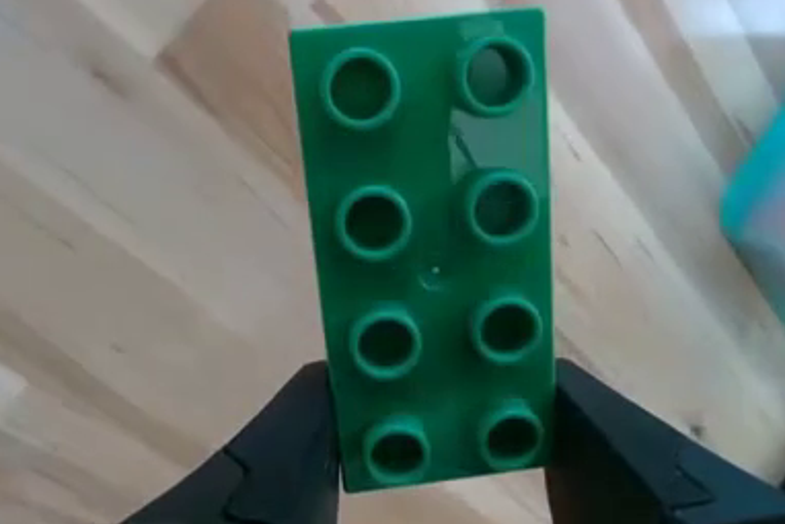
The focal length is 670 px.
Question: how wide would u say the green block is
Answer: Around 2.9cm, I'd say.

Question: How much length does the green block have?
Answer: About 5.8cm, I think.

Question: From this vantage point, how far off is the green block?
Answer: Looks like 8.2cm.

